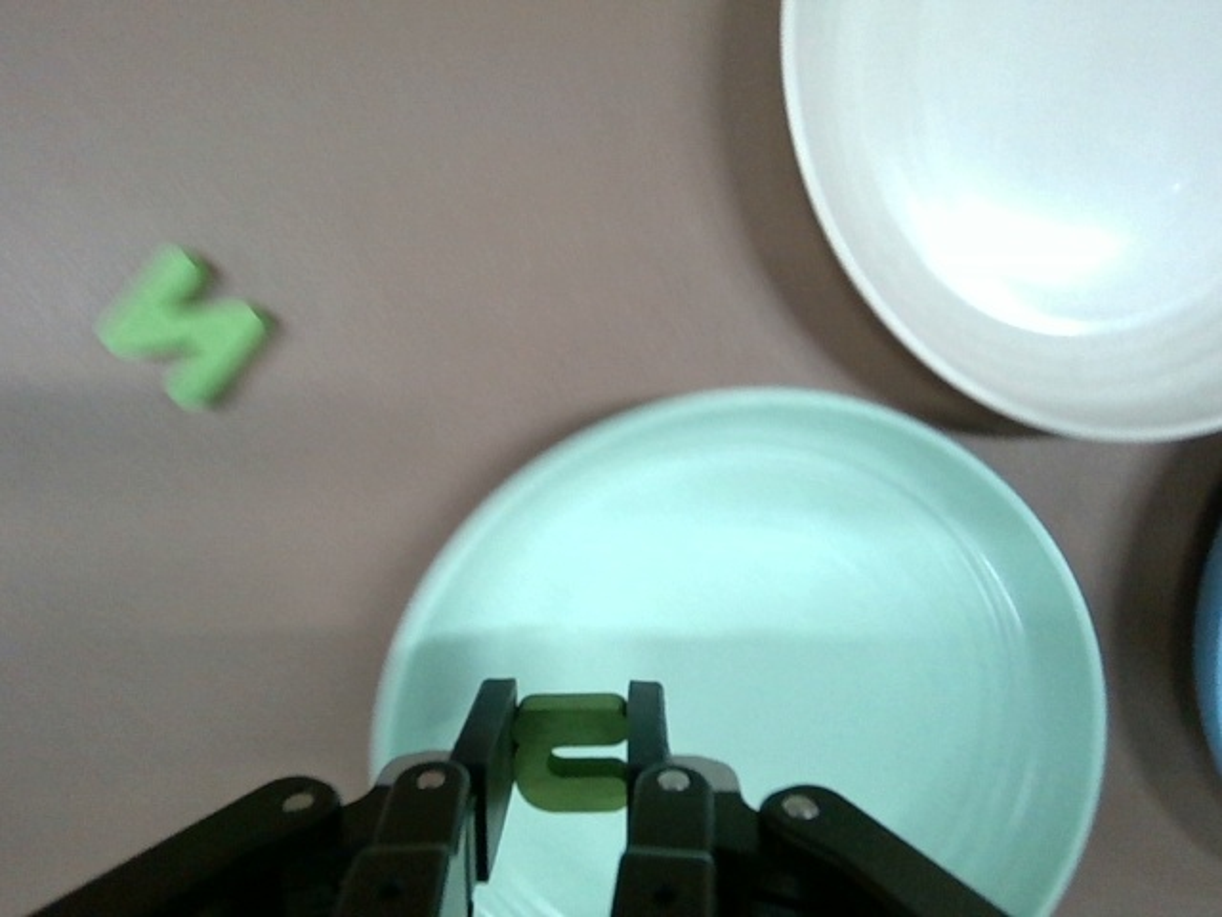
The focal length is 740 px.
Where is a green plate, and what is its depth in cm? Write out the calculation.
Location: (860, 621)
Opposite edges: (447, 546), (1102, 695)
Size in pixels = sqrt((1102 - 447)^2 + (695 - 546)^2) = 672 px
Actual size ≈ 19.7 cm
Depth = focal length * actual size / size in pixels = 740 * 19.7 / 672 = 21.7 cm
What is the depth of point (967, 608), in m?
0.225
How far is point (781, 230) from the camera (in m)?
0.218
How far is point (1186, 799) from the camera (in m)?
0.251
